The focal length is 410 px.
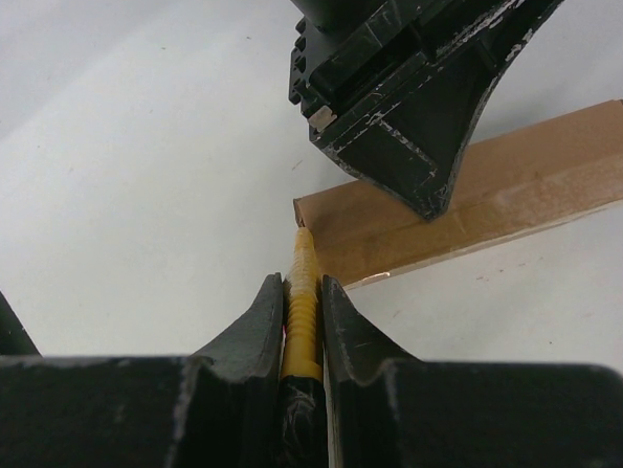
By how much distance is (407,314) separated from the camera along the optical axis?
289 mm

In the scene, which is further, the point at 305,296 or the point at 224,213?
the point at 224,213

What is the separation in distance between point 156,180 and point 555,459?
325 millimetres

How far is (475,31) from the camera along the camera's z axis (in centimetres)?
13.0

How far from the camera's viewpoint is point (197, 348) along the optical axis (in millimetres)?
291

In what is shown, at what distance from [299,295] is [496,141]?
153 mm

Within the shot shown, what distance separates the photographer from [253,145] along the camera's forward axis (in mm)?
321

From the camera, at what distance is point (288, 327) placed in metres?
0.111

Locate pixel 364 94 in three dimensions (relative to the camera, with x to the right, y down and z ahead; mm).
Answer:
(18, -48, 141)

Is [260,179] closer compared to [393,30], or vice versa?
[393,30]

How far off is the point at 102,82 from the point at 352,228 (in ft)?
0.868

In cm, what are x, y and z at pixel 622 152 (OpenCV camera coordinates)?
(15.7, -4.1, 20.6)

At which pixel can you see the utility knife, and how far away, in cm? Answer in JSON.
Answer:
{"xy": [302, 261], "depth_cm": 15.2}

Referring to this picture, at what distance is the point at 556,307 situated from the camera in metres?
0.286

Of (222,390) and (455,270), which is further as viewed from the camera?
(455,270)

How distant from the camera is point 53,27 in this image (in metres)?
0.351

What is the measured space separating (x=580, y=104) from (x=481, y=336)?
0.196 m

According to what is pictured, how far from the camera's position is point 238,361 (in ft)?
0.243
